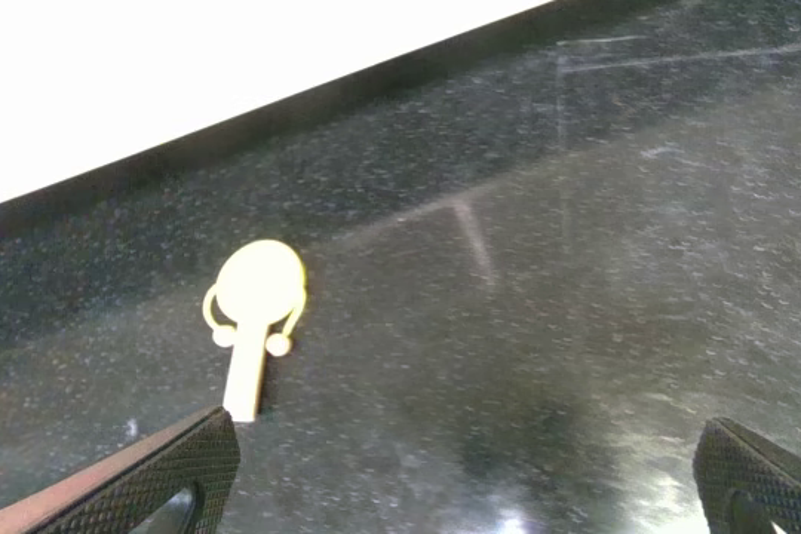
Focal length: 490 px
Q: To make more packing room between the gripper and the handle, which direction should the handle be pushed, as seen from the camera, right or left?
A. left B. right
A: A. left
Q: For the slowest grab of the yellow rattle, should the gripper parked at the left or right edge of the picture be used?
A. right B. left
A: A. right
